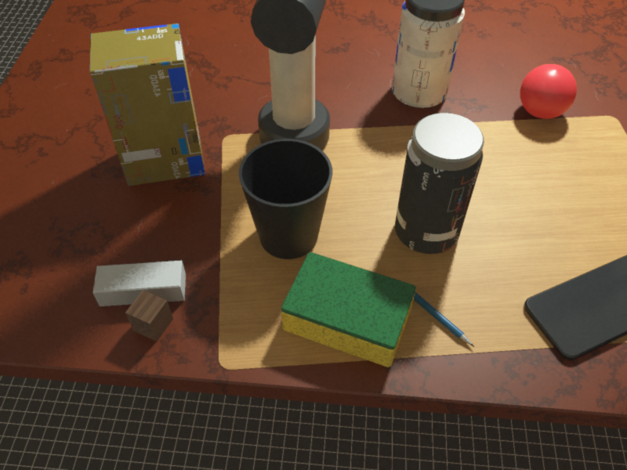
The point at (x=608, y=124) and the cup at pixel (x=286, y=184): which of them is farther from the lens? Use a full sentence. Of the point at (x=608, y=124) and the cup at pixel (x=286, y=184), the one farther from the camera is the point at (x=608, y=124).
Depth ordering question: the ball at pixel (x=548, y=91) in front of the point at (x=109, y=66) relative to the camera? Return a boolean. false
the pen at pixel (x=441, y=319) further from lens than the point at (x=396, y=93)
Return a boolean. false
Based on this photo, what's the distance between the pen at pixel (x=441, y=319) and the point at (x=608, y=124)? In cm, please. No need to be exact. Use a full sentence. The pen at pixel (x=441, y=319) and the point at (x=608, y=124) are 38 cm apart.
